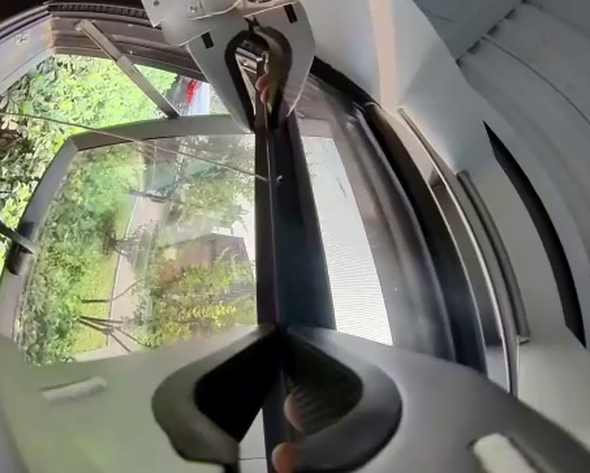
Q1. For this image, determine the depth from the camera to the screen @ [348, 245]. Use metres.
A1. approximately 0.361 m

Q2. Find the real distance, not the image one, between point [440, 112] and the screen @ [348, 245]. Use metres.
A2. approximately 0.536 m

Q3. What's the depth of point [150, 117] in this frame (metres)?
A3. approximately 0.372 m

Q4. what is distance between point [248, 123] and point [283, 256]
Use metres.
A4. approximately 0.128 m

